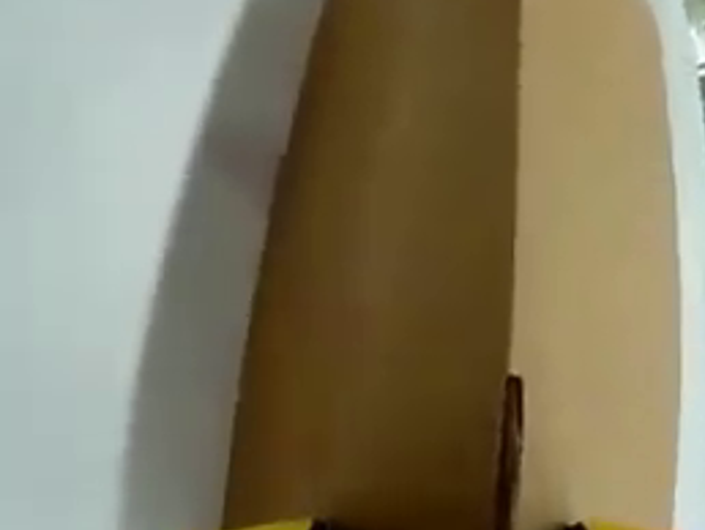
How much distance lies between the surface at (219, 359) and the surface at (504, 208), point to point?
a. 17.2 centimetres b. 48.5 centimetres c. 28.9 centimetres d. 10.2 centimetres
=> d
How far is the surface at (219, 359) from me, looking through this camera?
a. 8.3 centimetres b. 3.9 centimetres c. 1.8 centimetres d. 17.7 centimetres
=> d
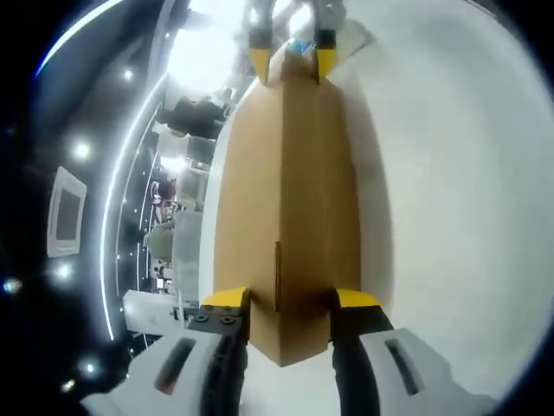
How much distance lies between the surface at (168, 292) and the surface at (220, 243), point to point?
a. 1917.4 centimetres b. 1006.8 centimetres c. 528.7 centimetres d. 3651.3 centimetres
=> c
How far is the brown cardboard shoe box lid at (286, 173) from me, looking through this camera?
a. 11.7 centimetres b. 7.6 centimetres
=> a
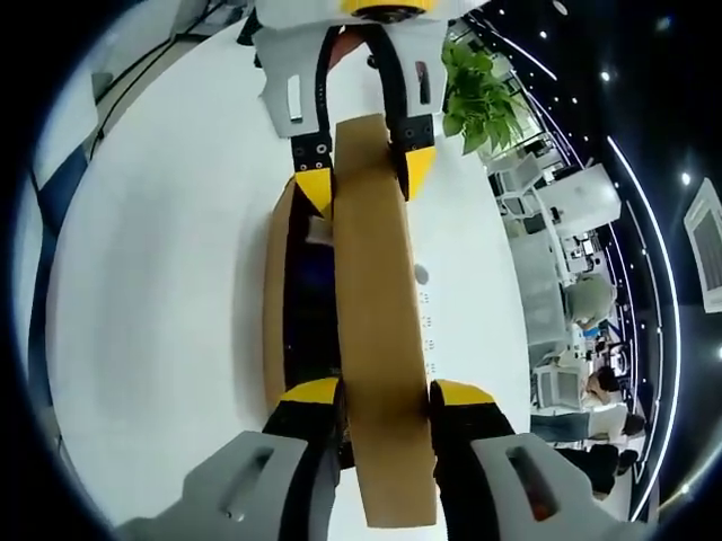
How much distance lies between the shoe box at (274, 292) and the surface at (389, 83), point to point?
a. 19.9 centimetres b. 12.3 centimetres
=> a
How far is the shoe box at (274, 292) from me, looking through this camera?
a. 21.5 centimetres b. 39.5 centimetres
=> a
